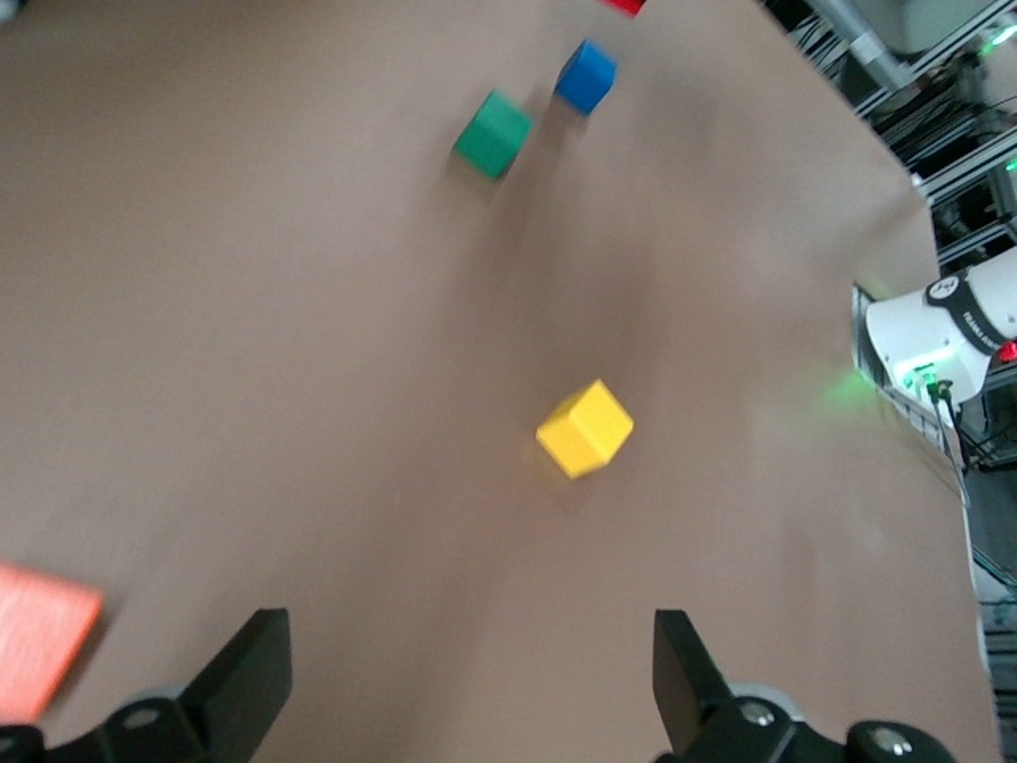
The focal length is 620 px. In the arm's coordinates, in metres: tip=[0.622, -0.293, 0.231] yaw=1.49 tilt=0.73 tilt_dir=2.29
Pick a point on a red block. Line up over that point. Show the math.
Red block: at (48, 612)
Spot straight below the gripper: (278, 642)
Error right in the image: about -0.107 m
Error up in the image: about 0.010 m
Image right, in the arm's axes = (cos(yaw), sin(yaw)) = (cos(1.49), sin(1.49)) = (0.081, 0.997)
Image up, in the arm's axes = (-sin(yaw), cos(yaw)) = (-0.997, 0.081)
Move = error right * image right + error up * image up = -0.107 * (0.081, 0.997) + 0.010 * (-0.997, 0.081) = (-0.019, -0.106) m
Target = tip + move = (0.622, -0.293) + (-0.019, -0.106) = (0.603, -0.399) m
Distance to move = sqrt((-0.019)^2 + (-0.106)^2) = 0.108 m
Lined up already (within 0.02 m)? 0.108 >= 0.02, so no
